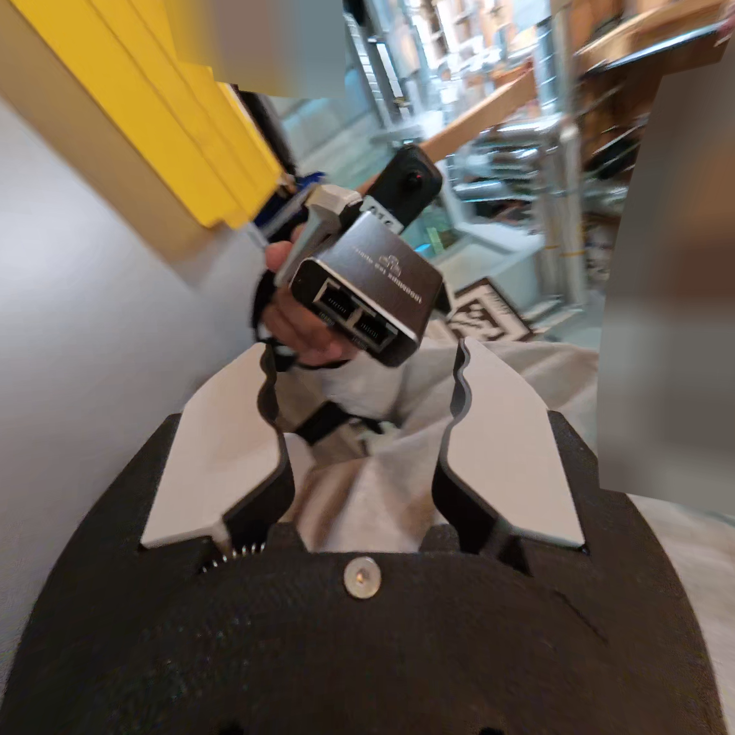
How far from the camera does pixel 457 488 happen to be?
6.9cm

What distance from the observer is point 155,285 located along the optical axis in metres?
0.21

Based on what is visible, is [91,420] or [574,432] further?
[91,420]

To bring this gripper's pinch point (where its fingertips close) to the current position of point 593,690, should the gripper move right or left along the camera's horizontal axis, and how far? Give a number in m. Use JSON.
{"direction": "right", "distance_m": 0.030}

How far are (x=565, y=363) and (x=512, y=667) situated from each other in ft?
1.22

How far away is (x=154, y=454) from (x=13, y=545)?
53 mm

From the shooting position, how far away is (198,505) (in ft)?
0.21

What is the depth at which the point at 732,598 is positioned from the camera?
0.17 metres

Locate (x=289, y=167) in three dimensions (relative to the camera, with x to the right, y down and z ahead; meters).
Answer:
(-0.375, -0.962, 1.483)

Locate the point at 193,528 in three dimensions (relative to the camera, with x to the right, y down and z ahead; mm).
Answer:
(-34, 32, 61)

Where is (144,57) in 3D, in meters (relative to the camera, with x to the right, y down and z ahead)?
(-0.189, -0.262, 0.261)

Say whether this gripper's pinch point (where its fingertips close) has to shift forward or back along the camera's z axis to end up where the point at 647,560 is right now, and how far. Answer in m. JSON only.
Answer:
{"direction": "back", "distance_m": 0.089}

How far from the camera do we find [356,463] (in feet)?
1.16

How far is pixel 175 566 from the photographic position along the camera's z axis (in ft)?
0.18

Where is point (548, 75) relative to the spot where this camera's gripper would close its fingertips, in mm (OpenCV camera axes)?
(1242, -1995, 1971)

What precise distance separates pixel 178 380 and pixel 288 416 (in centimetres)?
34.2

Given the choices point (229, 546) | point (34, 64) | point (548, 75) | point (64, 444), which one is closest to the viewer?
point (229, 546)

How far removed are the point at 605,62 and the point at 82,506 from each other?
3424 millimetres

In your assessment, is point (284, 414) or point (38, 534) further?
point (284, 414)

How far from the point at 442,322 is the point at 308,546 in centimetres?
77.7

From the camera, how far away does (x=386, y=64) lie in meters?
4.37

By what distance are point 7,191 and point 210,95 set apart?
21.3 cm

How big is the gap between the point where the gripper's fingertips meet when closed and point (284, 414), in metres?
0.39

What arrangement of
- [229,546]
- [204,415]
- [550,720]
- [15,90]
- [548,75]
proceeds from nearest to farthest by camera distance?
1. [550,720]
2. [229,546]
3. [204,415]
4. [15,90]
5. [548,75]

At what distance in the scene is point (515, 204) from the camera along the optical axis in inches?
148.63

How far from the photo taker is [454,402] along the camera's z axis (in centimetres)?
10.8
